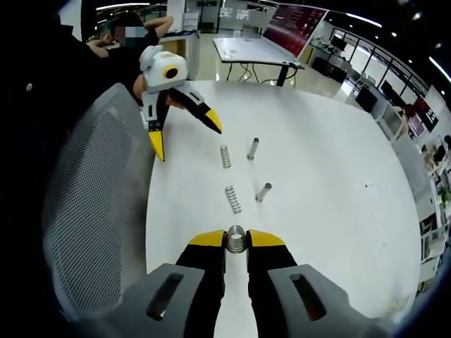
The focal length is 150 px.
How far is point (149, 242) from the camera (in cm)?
20.7
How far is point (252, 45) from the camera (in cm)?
44.3
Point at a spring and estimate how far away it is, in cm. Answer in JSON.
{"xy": [237, 246], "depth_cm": 10.7}
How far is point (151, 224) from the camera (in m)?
0.225
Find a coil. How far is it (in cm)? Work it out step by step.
Location: (230, 193)
Edge pixels: (228, 186), (238, 213)
Span in pixels = √((238 - 228)² + (213 - 186)²) = 29 px
Actual span ≈ 5.4 cm
Depth = focal length · actual span / span in pixels = 150 · 5.4 / 29 = 27.9 cm
